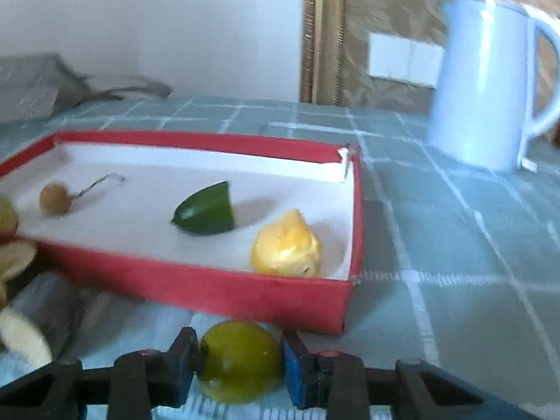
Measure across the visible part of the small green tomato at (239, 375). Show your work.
Real size ≈ 2.9 cm
Edges: (236, 404), (246, 322)
Apparent size = sqrt((246 - 236)^2 + (404 - 322)^2) = 83 px
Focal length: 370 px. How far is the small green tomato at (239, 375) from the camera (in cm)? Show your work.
Depth = focal length * real size / apparent size = 370 * 2.9 / 83 = 12.9 cm
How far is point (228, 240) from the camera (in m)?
0.25
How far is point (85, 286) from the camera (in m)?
0.21
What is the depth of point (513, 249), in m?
0.25
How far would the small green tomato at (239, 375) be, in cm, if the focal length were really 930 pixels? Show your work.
Depth = focal length * real size / apparent size = 930 * 2.9 / 83 = 32.5 cm
